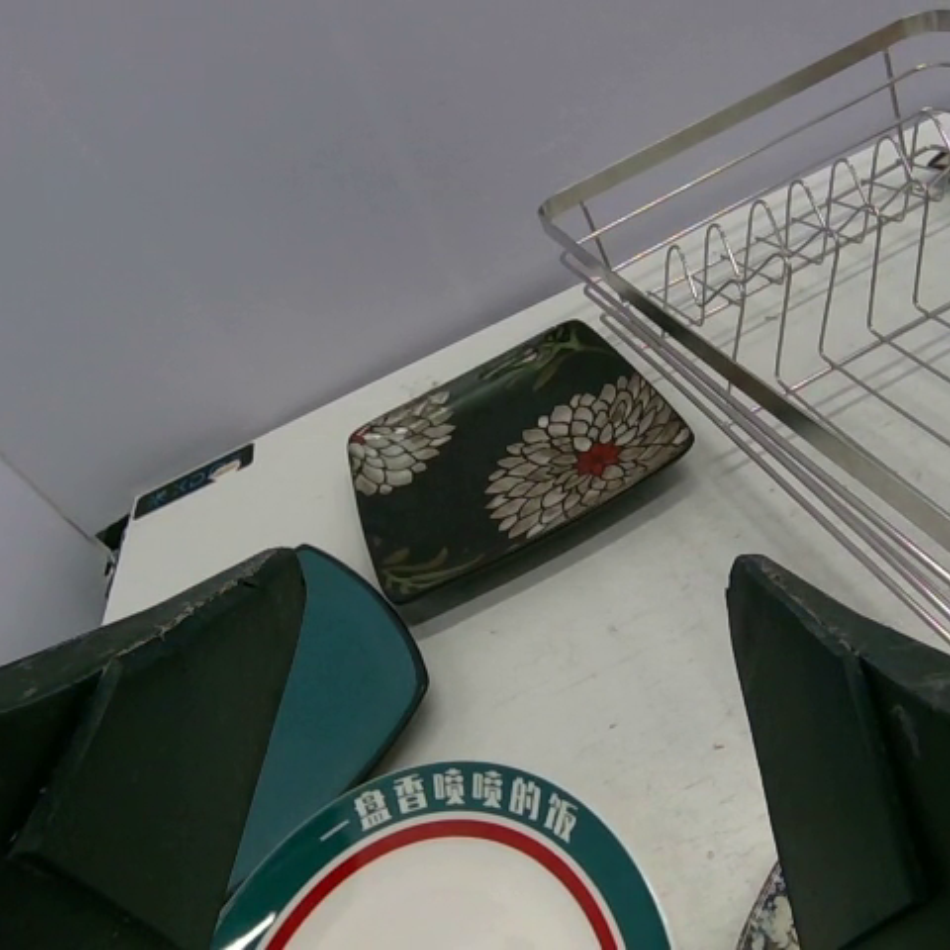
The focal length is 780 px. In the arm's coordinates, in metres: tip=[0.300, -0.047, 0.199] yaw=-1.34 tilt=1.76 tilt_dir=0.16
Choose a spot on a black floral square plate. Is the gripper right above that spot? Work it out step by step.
Black floral square plate: at (495, 460)
Where the gripper would land: (716, 945)
Offset right in the picture ~ -0.091 m
Offset up in the picture ~ 0.293 m
Picture right, in the arm's axes = (cos(yaw), sin(yaw)) = (cos(-1.34), sin(-1.34)) = (0.229, -0.973)
Picture up, in the arm's axes = (-sin(yaw), cos(yaw)) = (0.973, 0.229)
Move = offset right * picture right + offset up * picture up = -0.091 * (0.229, -0.973) + 0.293 * (0.973, 0.229) = (0.264, 0.156) m
Goal = tip + move = (0.300, -0.047) + (0.264, 0.156) = (0.564, 0.109) m
Length of the move = sqrt(0.264**2 + 0.156**2) = 0.307 m
Lined up (within 0.02 m)? 0.307 >= 0.02, so no
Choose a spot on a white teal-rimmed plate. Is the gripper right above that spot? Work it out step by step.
White teal-rimmed plate: at (477, 855)
Where the gripper would land: (716, 945)
Offset right in the picture ~ -0.088 m
Offset up in the picture ~ 0.040 m
Picture right, in the arm's axes = (cos(yaw), sin(yaw)) = (cos(-1.34), sin(-1.34)) = (0.229, -0.973)
Picture up, in the arm's axes = (-sin(yaw), cos(yaw)) = (0.973, 0.229)
Move = offset right * picture right + offset up * picture up = -0.088 * (0.229, -0.973) + 0.040 * (0.973, 0.229) = (0.019, 0.095) m
Goal = tip + move = (0.300, -0.047) + (0.019, 0.095) = (0.319, 0.048) m
Length of the move = sqrt(0.019**2 + 0.095**2) = 0.097 m
Lined up (within 0.02 m)? 0.097 >= 0.02, so no
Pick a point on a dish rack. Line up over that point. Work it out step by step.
Dish rack: at (931, 327)
Where the gripper would land: (716, 945)
Offset right in the picture ~ 0.183 m
Offset up in the picture ~ 0.310 m
Picture right, in the arm's axes = (cos(yaw), sin(yaw)) = (cos(-1.34), sin(-1.34)) = (0.229, -0.973)
Picture up, in the arm's axes = (-sin(yaw), cos(yaw)) = (0.973, 0.229)
Move = offset right * picture right + offset up * picture up = 0.183 * (0.229, -0.973) + 0.310 * (0.973, 0.229) = (0.344, -0.107) m
Goal = tip + move = (0.300, -0.047) + (0.344, -0.107) = (0.644, -0.154) m
Length of the move = sqrt(0.344**2 + (-0.107)**2) = 0.360 m
Already lined up (within 0.02 m)? 0.360 >= 0.02, so no
